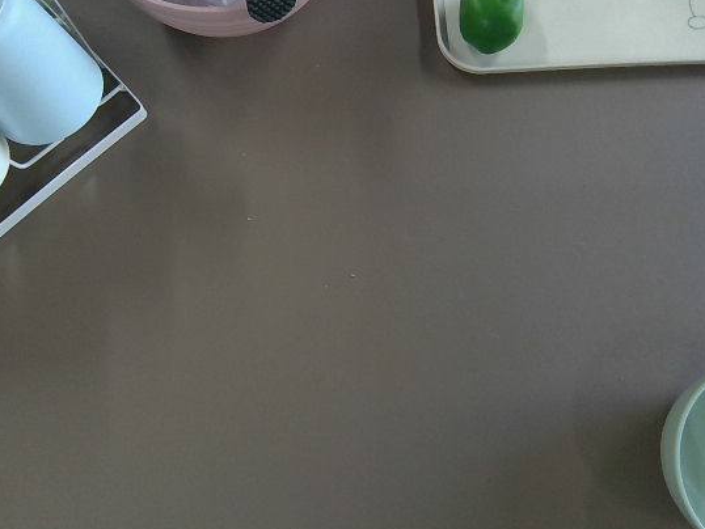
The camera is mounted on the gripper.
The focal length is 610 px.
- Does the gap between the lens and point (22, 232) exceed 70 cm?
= No
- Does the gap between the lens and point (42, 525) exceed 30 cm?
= Yes
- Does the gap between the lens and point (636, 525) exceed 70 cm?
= No
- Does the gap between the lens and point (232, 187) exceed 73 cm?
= No
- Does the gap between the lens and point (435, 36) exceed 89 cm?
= No
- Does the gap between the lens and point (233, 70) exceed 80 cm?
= No
